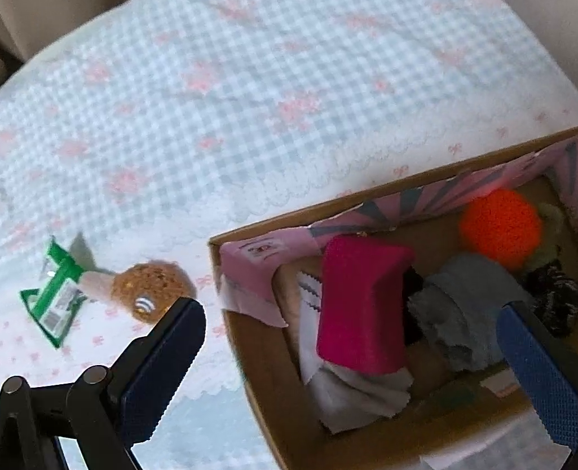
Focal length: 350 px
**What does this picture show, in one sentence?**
A gripper's dark fingers are positioned over a flowery fabric surface with an open box of assorted soft items and a couple of small things beside it.

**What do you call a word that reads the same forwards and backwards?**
A palindrome

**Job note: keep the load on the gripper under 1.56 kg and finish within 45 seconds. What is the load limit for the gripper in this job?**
1.56 kg

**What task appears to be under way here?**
Moving small items into or out of a box

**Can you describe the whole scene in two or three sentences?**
An open cardboard box holding several soft items, including a dark pink one, a fuzzy orange-red one and grey cloth-like ones, sits on a pale blue and white patterned fabric with pink flowers. To its left lie a small brown fuzzy item and a green and white wrapper. Dark gripper fingers reach in from the lower corners.

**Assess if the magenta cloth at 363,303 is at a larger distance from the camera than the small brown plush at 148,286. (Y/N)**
N.

